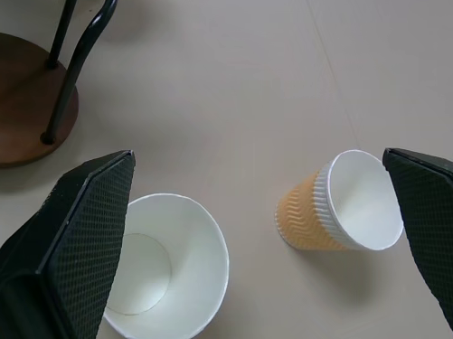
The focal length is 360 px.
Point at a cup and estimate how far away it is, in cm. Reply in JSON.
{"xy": [344, 209], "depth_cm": 30.5}
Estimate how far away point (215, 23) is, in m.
0.38
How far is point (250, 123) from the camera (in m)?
0.35
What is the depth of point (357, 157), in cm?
27.8
